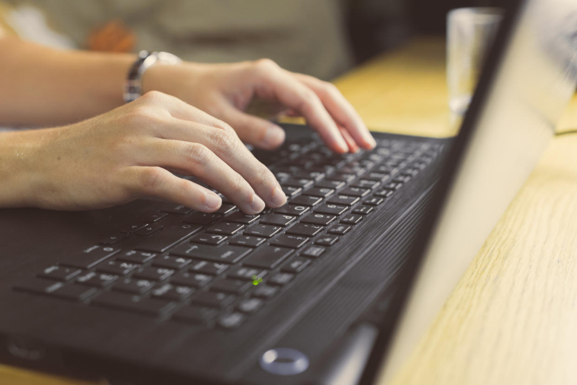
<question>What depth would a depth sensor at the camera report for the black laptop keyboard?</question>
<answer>50.7 centimetres</answer>
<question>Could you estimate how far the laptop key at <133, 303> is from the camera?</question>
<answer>44.0 centimetres</answer>
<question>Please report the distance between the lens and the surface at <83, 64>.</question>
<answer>85.0 centimetres</answer>
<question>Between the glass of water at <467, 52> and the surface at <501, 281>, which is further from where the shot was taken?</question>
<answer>The glass of water at <467, 52></answer>
